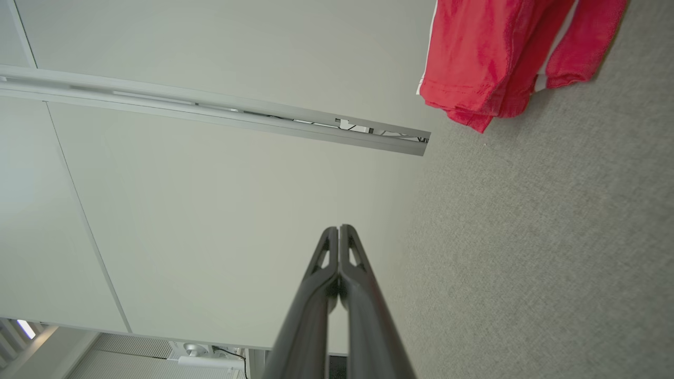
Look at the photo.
Q: Of the spot at x=83, y=320 and the spot at x=537, y=301, which has the smaller depth?
(A) the spot at x=83, y=320
(B) the spot at x=537, y=301
A: B
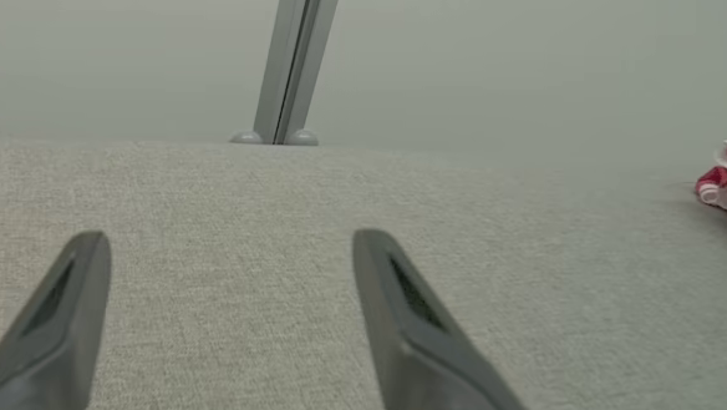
Q: Of the spot at x=600, y=82 and the spot at x=682, y=330, which has the smaller depth?
(A) the spot at x=682, y=330
(B) the spot at x=600, y=82
A: A
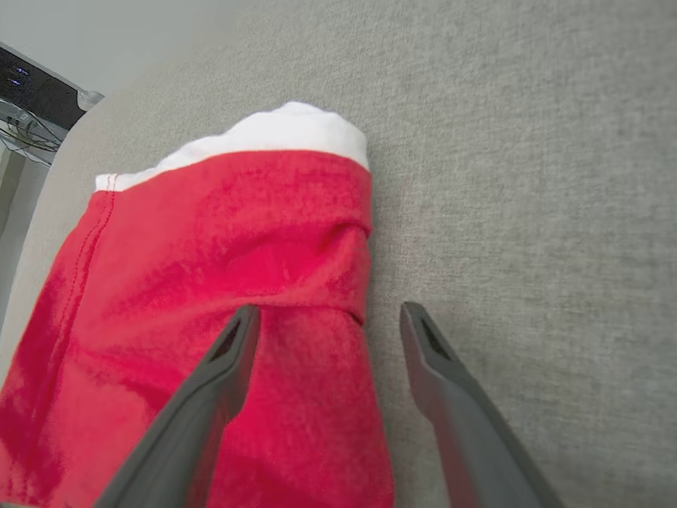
Q: Of the garment located at x=212, y=282 and the spot at x=302, y=60, which has the smaller depth?
(A) the spot at x=302, y=60
(B) the garment located at x=212, y=282
A: B
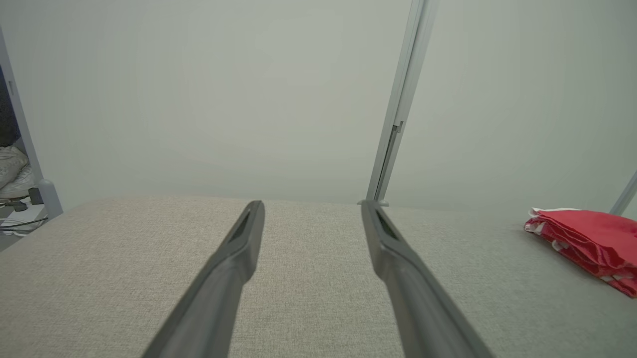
Q: Of the spot at x=235, y=33 and the spot at x=346, y=325, which has the smaller depth?
(A) the spot at x=346, y=325
(B) the spot at x=235, y=33
A: A
